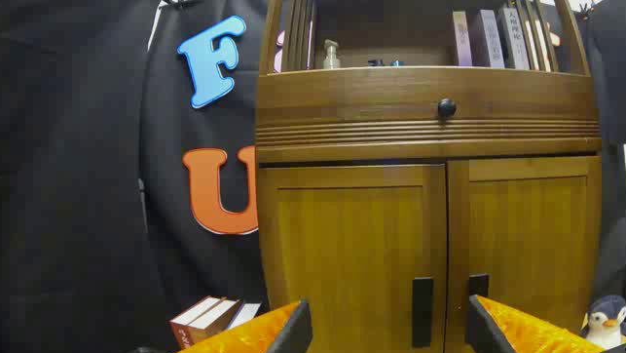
Question: Tell me the distance from the viewpoint to the penguin toy at column 608, row 321. Roughly is fine.
Answer: 38 cm

Question: Tell me the distance from the viewpoint to the point at column 475, row 227. Roughly is fine.
Answer: 38 cm

Question: Tell me the distance from the viewpoint to the point at column 618, row 271. Roughly is fine.
Answer: 70 cm

Question: Tell me the distance from the viewpoint to the point at column 225, row 103. Roughly is fine.
Answer: 90 cm

